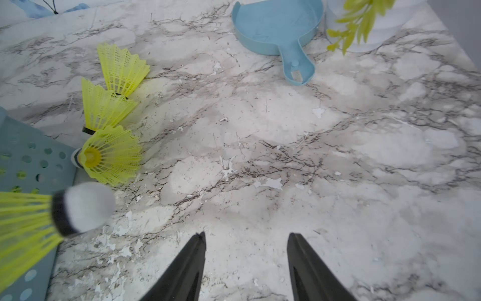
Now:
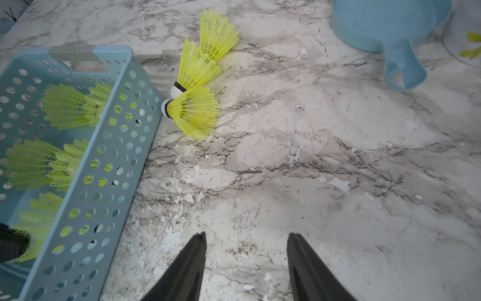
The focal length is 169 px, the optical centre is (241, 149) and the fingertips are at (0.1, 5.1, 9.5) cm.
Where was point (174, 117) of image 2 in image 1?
[86, 166]
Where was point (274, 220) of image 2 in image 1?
[220, 242]
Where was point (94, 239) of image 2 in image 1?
out of view
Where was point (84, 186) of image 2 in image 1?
out of view
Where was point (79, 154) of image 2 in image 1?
out of view
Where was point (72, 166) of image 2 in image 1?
out of view
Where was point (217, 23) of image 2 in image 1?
[118, 56]
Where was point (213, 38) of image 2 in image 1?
[118, 72]
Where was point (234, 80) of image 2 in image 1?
[155, 108]
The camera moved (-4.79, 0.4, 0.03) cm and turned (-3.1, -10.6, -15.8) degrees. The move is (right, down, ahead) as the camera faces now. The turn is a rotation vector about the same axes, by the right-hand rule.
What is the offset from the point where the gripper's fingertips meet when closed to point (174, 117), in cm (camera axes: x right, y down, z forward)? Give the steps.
In image 1: (86, 166)
Lens distortion: small
Without the rotation = (86, 166) rotated by (3.1, 10.6, 15.8) degrees = (137, 122)
Parallax in x = 137 − 174 = -37 px
Pixels from centre = 137 − 241 = -104 px
Depth = (focal length × move right − pixels from centre × move ahead) / parallax = (169 × (-4.79) − (-104) × 0.03) / (-37) = (-809.51 − (-3.12)) / (-37) = -806.39 / (-37) = 21.8 cm
Right of the camera ≈ -8.7 cm
Down from the camera ≈ -3.8 cm
From the fingertips = (right, down, depth) − fingertips = (-8.7, -3.8, 21.8) − (0.1, 5.1, 9.5) = (-8.8, -8.9, 12.3) cm
Between the fingers? no
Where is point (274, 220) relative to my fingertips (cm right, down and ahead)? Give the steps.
In image 1: (220, 242)
Lens distortion: small
Without the rotation = (220, 242) rotated by (3.1, 10.6, 15.8) degrees = (229, 224)
Parallax in x = 229 − 274 = -45 px
Pixels from centre = 229 − 241 = -12 px
Depth = (focal length × move right − pixels from centre × move ahead) / parallax = (169 × (-4.79) − (-12) × 0.03) / (-45) = (-809.51 − (-0.36)) / (-45) = -809.15 / (-45) = 18.0 cm
Right of the camera ≈ 3.5 cm
Down from the camera ≈ 7.1 cm
From the fingertips = (right, down, depth) − fingertips = (3.5, 7.1, 18.0) − (0.1, 5.1, 9.5) = (3.4, 2.0, 8.5) cm
Between the fingers? no
